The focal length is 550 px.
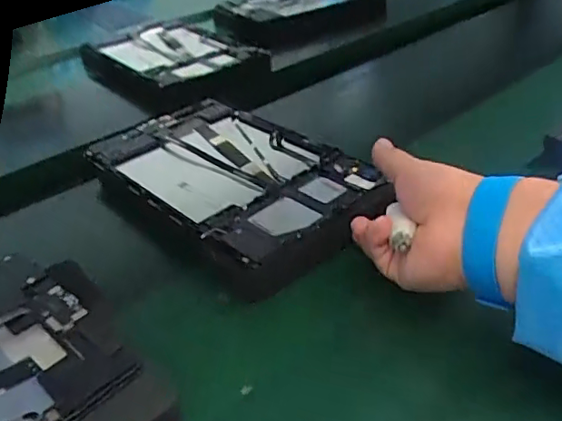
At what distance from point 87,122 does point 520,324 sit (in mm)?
1116

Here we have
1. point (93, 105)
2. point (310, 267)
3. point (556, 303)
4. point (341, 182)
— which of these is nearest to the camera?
point (556, 303)

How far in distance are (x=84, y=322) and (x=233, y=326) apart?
0.286ft

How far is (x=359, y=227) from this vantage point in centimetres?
34.9

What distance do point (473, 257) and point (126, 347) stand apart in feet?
0.64

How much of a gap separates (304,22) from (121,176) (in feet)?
1.76

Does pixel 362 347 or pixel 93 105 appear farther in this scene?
pixel 93 105

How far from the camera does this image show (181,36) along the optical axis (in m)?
0.77

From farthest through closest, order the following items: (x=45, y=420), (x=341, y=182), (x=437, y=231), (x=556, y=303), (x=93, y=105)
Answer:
(x=93, y=105)
(x=341, y=182)
(x=437, y=231)
(x=45, y=420)
(x=556, y=303)

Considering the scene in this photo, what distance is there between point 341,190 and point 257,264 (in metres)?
0.10

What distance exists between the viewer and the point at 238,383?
30.9cm

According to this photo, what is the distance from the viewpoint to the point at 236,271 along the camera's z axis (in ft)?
1.17

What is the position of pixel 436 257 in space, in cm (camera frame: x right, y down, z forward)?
(8.5, 2.6, 30.3)

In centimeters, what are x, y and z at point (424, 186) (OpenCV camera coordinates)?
(8.4, -1.4, 32.3)

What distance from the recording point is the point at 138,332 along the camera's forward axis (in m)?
0.32

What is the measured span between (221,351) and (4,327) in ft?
0.42

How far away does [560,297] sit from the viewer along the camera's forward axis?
0.24 m

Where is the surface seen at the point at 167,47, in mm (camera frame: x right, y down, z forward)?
(-150, -216, 731)

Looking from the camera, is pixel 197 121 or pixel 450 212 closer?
pixel 450 212

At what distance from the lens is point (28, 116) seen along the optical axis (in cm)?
121.9

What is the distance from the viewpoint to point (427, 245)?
306 millimetres

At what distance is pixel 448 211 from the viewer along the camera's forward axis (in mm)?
300
